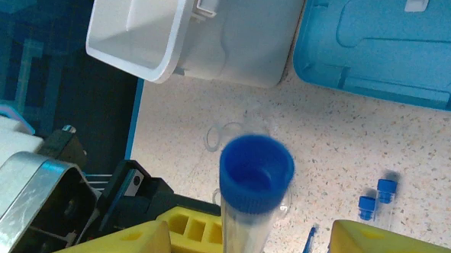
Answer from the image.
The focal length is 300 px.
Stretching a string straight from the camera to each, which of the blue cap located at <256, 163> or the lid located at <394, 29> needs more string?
the lid
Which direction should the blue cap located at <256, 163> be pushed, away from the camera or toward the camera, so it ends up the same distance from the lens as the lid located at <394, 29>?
away from the camera
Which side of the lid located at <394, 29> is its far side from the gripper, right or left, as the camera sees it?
right
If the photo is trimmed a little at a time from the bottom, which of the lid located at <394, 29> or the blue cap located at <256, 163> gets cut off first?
the blue cap
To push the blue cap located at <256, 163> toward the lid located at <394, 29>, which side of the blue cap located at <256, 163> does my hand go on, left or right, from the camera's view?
left
